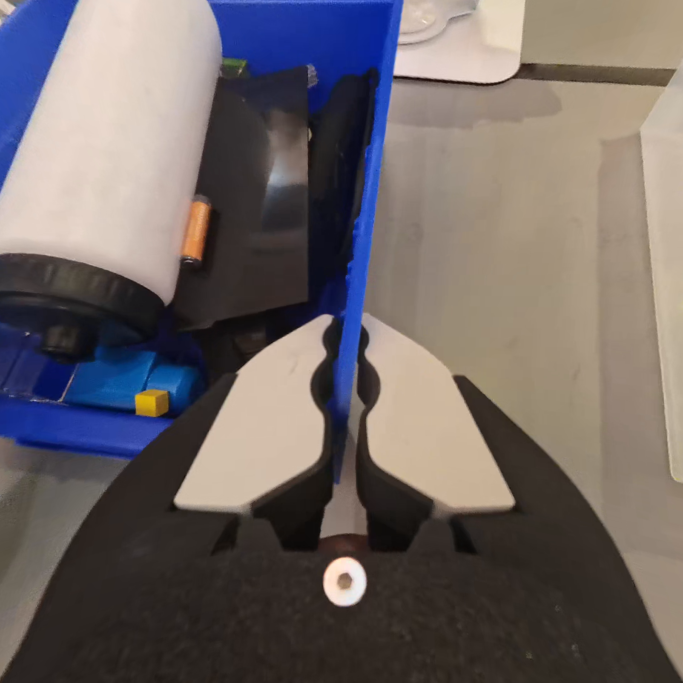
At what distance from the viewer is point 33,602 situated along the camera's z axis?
167 mm

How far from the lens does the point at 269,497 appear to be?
64 mm

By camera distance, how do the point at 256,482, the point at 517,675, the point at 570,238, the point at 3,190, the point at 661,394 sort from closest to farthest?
the point at 517,675 < the point at 256,482 < the point at 3,190 < the point at 661,394 < the point at 570,238

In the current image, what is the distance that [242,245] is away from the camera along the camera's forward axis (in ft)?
0.60

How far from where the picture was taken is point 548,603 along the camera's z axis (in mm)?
46

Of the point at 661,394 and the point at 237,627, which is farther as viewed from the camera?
the point at 661,394

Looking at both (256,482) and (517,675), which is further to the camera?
(256,482)

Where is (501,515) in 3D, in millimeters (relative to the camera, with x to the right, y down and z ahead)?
(29, 31, 61)

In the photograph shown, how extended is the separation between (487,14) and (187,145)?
351 mm

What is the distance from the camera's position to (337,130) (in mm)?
219

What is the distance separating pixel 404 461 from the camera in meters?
0.07

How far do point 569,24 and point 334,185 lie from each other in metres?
0.33

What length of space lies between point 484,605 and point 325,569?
23 millimetres

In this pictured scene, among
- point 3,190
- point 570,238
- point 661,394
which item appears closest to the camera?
point 3,190

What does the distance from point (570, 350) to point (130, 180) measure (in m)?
0.24

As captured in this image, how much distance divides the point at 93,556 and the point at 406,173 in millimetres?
282

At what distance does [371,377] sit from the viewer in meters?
0.10

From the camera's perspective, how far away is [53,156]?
145 millimetres

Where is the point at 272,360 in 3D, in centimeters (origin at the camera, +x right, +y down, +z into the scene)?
(-2.0, 0.6, 10.0)

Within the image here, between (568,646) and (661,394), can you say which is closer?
(568,646)

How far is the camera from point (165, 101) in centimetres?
17.1

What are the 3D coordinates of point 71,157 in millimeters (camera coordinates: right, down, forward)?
(-111, -76, 145)

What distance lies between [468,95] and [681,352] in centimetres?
26.0
